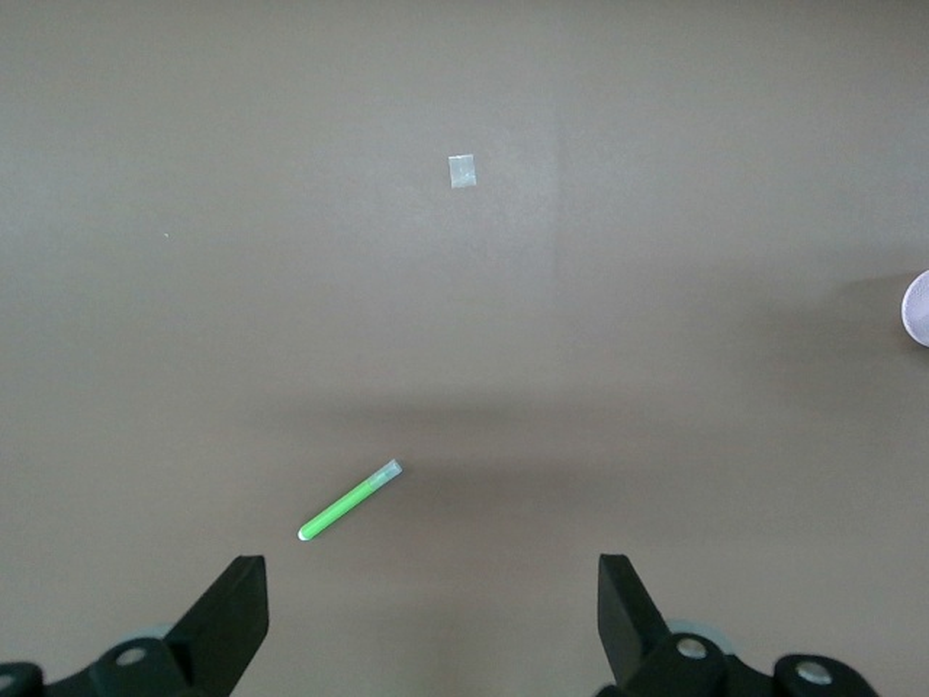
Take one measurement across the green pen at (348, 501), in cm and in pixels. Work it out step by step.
Actual span: about 13.6 cm
Opposite edges: (300, 538), (398, 463)
Apparent span = sqrt((398 - 300)^2 + (538 - 463)^2) = 123 px
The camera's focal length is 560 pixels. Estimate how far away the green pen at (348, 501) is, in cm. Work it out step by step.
Distance = focal length * actual span / apparent span = 560 * 13.6 / 123 = 61.9 cm
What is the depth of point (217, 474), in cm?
60.0
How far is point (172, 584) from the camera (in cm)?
62.1
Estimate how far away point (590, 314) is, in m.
0.563
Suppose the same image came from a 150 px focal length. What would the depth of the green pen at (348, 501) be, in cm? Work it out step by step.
Distance = focal length * actual span / apparent span = 150 * 13.6 / 123 = 16.6 cm
